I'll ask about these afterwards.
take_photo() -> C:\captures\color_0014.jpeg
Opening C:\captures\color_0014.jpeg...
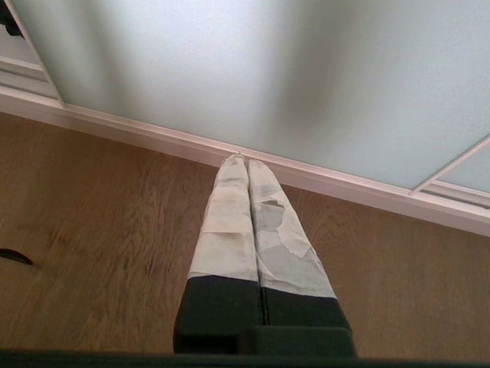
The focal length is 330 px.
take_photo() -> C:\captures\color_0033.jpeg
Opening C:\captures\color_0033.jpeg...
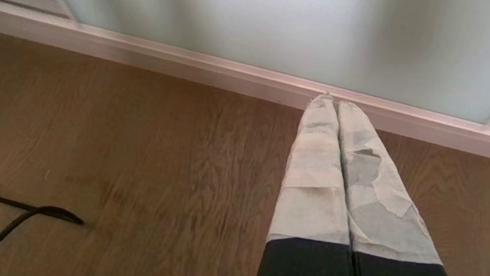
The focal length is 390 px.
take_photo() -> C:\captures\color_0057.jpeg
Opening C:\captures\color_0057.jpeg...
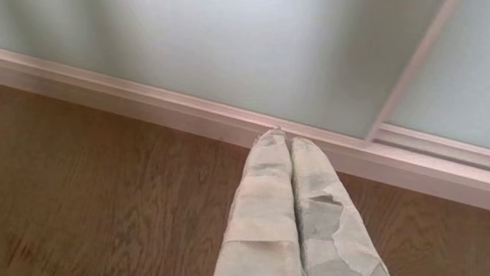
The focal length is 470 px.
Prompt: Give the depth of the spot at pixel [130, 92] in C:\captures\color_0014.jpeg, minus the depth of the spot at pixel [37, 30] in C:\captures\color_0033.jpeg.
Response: -22.0 cm

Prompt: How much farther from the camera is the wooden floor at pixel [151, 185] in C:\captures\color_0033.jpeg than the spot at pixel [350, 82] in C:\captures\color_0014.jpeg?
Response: 23.3 cm

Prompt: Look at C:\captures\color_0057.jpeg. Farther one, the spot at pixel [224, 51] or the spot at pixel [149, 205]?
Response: the spot at pixel [149, 205]

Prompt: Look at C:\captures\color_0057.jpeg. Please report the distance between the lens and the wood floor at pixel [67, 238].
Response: 71.0 cm

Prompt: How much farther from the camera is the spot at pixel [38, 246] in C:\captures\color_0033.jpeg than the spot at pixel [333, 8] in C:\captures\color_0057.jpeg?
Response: 19.3 cm

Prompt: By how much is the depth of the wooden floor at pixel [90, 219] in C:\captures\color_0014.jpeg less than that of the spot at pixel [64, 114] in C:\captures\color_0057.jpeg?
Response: 11.3 cm

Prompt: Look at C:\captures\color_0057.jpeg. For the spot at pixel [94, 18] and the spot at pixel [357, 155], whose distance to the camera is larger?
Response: the spot at pixel [357, 155]

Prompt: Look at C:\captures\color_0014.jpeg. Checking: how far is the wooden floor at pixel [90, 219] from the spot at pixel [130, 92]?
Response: 29.4 cm

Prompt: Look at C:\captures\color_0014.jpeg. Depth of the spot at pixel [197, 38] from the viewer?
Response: 50.0 cm

